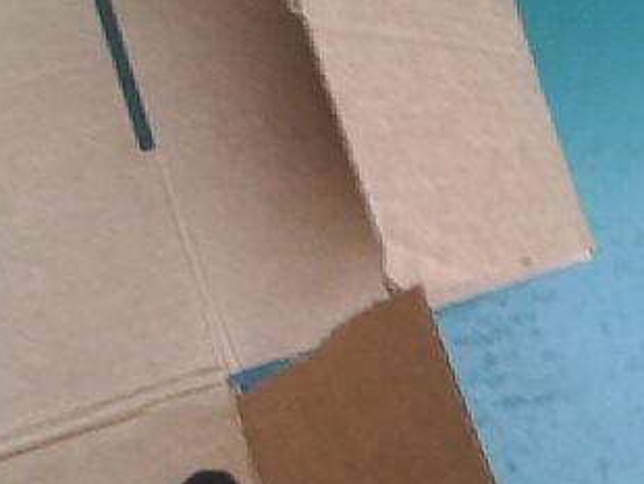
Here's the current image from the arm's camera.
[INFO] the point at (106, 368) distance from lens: 251 millimeters.
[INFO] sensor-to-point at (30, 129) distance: 256 millimeters.
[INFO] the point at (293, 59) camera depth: 267 millimeters.
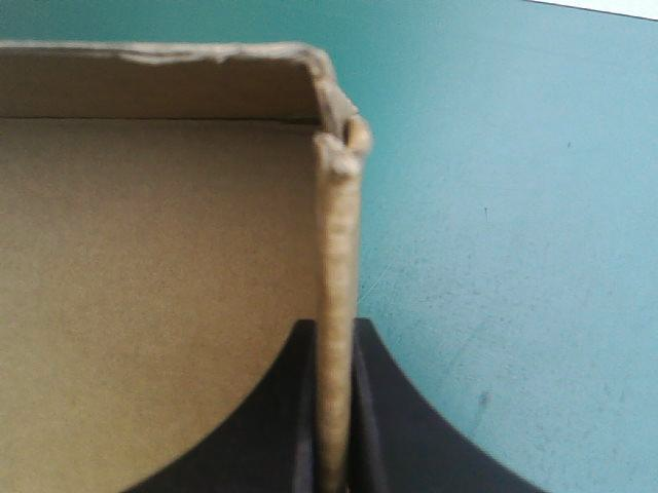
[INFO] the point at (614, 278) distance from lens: 377 millimeters.
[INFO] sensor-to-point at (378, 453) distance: 69 millimeters.
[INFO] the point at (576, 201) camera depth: 401 millimeters.
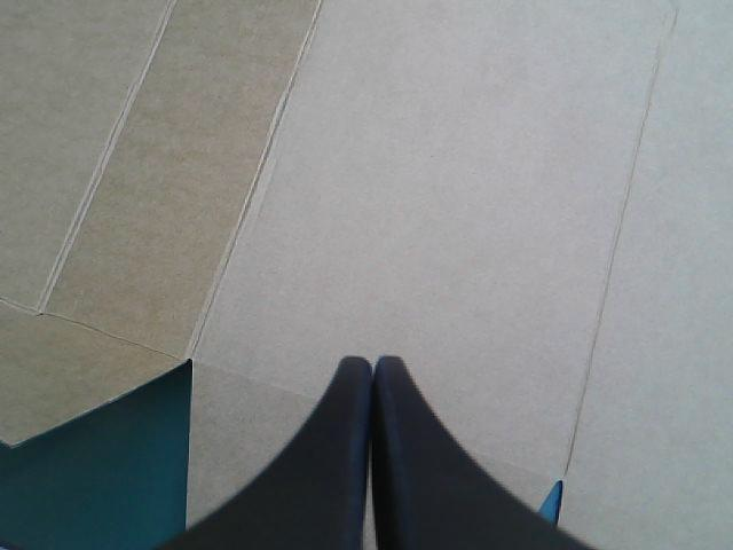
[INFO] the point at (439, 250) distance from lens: 292 millimeters.
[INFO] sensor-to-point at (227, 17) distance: 337 millimeters.
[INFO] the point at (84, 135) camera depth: 330 millimeters.
